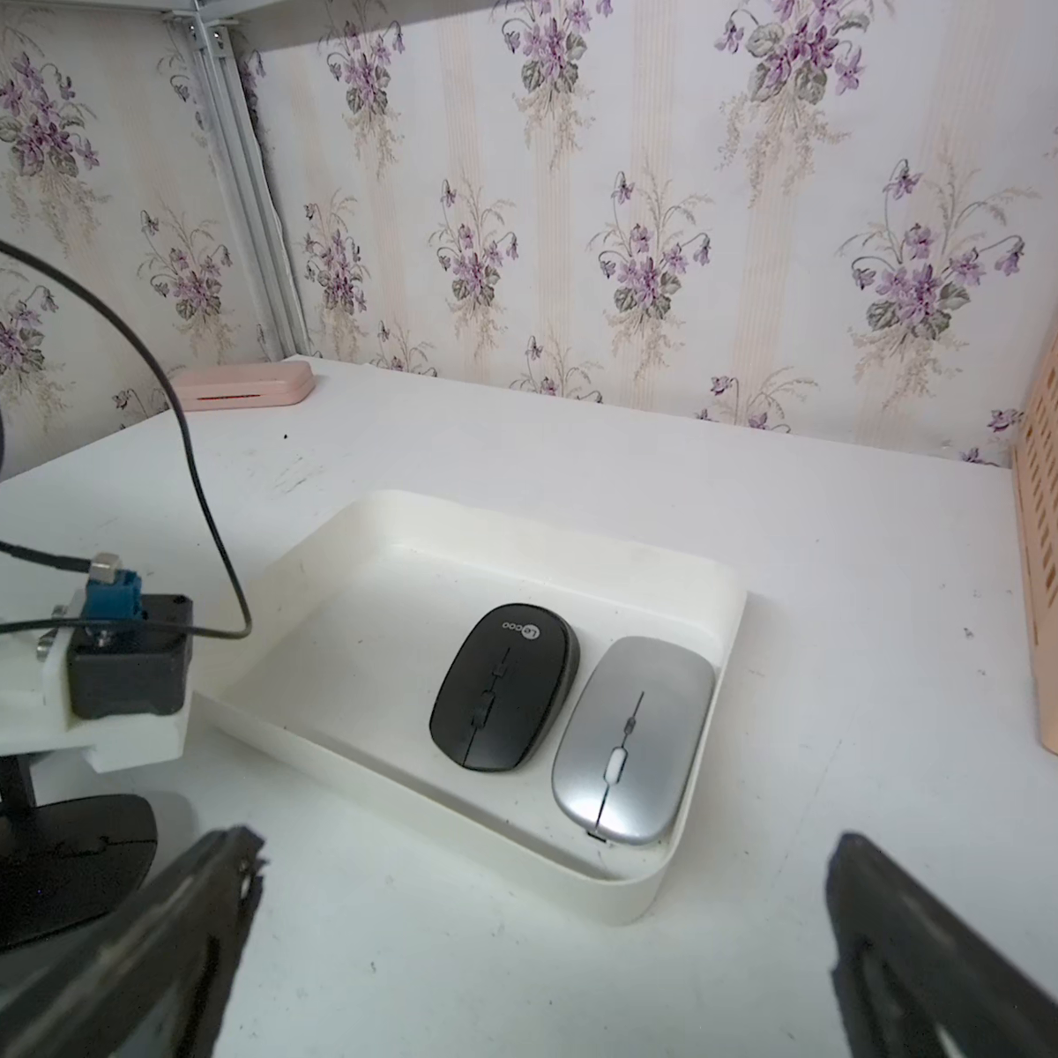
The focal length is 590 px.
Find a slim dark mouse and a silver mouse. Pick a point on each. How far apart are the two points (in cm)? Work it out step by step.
Slim dark mouse: at (507, 685), depth ~ 29.5 cm
Silver mouse: at (636, 725), depth ~ 27.6 cm
Gap across the image ~ 6.1 cm
Depth gap = 29.5 - 27.6 = 1.9 cm
Distance = sqrt(gap across the image**2 + depth gap**2) = sqrt(6.1**2 + 1.9**2) = 6.4 cm
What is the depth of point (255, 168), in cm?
75.1
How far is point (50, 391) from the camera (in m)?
0.661
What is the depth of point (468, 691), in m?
0.295
